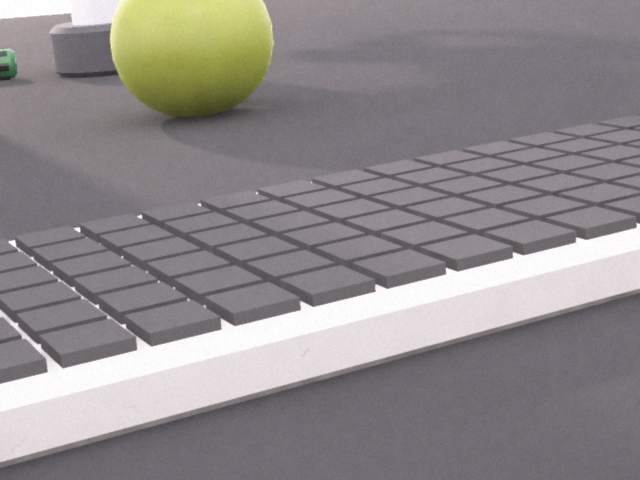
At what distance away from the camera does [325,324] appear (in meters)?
0.272

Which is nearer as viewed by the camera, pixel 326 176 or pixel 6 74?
pixel 326 176

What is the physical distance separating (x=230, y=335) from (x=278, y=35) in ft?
2.651

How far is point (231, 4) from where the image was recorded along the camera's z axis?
62.3 centimetres

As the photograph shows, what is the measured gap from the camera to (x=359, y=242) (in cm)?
31.9

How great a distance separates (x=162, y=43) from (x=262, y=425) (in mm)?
390

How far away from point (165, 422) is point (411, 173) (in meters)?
0.157

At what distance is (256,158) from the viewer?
0.532m

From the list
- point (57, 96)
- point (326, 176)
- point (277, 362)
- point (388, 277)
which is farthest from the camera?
point (57, 96)

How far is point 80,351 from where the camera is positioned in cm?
25.7

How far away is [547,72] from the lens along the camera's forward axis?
701 millimetres

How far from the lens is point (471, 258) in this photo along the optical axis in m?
0.297

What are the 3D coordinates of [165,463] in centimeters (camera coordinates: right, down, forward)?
(-2.9, 4.2, 24.0)

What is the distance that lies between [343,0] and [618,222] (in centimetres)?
108.8

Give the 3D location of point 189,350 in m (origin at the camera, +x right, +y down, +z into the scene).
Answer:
(-0.027, 0.023, 0.260)

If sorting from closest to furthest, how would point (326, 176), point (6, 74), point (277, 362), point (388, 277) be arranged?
point (277, 362)
point (388, 277)
point (326, 176)
point (6, 74)

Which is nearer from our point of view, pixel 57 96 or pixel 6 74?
pixel 57 96

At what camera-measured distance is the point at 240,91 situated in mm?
639

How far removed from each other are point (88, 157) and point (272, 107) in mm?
129

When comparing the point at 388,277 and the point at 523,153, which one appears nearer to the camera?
the point at 388,277

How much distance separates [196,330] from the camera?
26.8cm

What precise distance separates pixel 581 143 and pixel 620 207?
8.9 cm

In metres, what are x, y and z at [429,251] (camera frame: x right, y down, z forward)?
(0.026, 0.003, 0.306)
